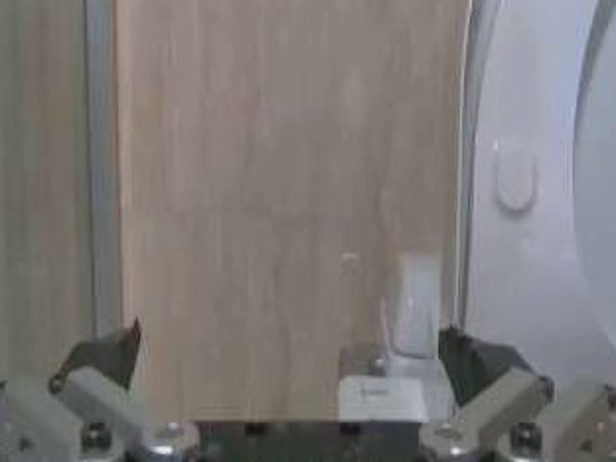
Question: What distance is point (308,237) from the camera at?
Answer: About 36 inches.

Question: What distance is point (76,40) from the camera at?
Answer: About 32 inches.

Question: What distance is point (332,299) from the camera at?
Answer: About 37 inches.

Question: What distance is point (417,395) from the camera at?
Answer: About 27 inches.

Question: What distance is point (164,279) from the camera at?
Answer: About 37 inches.

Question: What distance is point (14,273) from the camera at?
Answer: About 27 inches.

